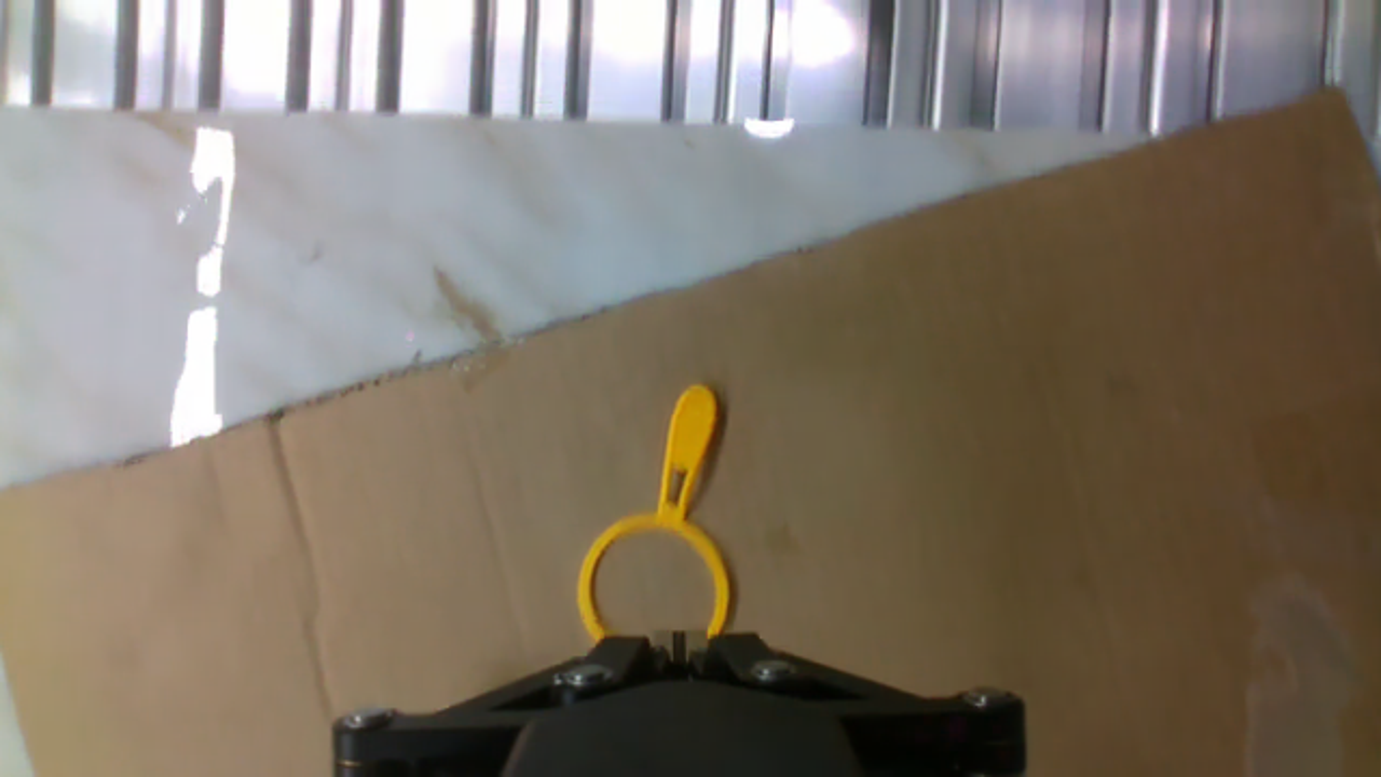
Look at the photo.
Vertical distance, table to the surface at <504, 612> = 0.0 cm
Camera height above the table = 37.1 cm
